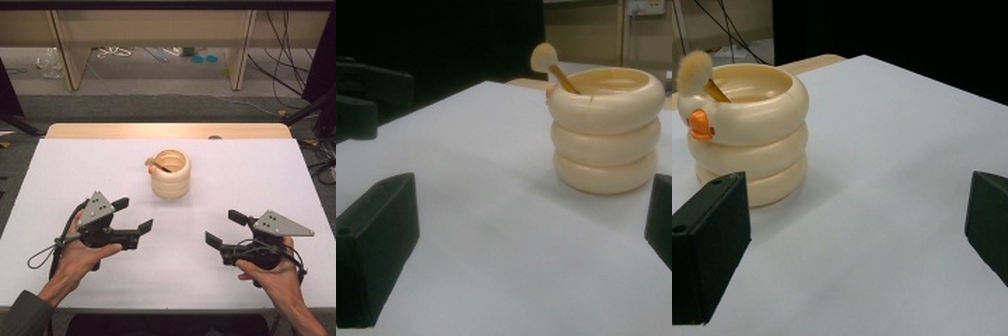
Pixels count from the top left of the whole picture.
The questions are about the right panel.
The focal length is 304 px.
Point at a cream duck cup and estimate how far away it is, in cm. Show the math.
Location: (749, 133)
Endpoints: (687, 127), (806, 132)
Apparent size = sqrt((806 - 687)^2 + (132 - 127)^2) = 119 px
Physical size ≈ 9.2 cm
Depth = focal length * physical size / apparent size = 304 * 9.2 / 119 = 23.5 cm
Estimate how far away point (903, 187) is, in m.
0.304
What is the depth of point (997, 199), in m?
0.085
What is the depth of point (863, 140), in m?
0.368
